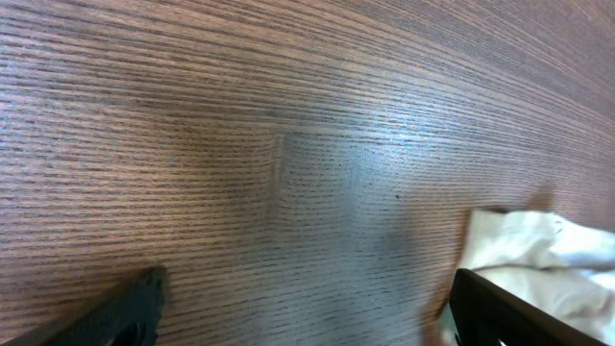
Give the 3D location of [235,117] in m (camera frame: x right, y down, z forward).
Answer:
(-0.024, -0.019, 0.103)

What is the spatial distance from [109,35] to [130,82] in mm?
12

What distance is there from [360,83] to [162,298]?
0.346 feet

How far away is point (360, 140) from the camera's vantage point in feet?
0.431

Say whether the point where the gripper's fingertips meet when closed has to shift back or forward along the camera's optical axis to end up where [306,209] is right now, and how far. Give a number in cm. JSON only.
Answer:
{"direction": "forward", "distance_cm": 2.8}

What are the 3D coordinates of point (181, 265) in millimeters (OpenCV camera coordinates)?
(-42, 30, 102)

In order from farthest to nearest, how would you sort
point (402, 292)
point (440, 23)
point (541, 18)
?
point (541, 18) → point (402, 292) → point (440, 23)

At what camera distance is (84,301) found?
90 millimetres

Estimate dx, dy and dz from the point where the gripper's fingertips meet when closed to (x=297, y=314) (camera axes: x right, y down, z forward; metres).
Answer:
(-0.004, 0.025, 0.036)

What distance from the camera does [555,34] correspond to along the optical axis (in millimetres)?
197

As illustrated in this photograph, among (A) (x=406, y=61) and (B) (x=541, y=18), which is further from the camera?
(B) (x=541, y=18)

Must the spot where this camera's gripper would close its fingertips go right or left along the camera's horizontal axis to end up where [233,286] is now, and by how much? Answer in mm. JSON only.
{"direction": "left", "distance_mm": 27}

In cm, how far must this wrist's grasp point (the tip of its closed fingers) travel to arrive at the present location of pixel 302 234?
3.1

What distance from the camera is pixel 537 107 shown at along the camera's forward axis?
0.664ft

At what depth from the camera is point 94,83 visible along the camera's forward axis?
8.2 cm

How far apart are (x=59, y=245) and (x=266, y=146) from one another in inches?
2.61

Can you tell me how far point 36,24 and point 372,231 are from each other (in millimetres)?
134

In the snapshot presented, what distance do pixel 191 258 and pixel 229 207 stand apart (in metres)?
0.021

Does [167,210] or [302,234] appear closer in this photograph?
[167,210]

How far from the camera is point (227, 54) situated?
3.86 inches

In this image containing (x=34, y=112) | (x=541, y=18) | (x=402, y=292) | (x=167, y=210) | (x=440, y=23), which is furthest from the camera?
(x=541, y=18)

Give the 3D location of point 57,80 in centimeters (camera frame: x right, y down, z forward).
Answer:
(-6.4, -2.4, 7.8)

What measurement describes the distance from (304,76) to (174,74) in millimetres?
44

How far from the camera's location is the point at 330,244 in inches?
5.24

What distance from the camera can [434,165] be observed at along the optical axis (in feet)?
0.522

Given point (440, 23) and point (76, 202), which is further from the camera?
point (440, 23)

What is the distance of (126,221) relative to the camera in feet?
0.301
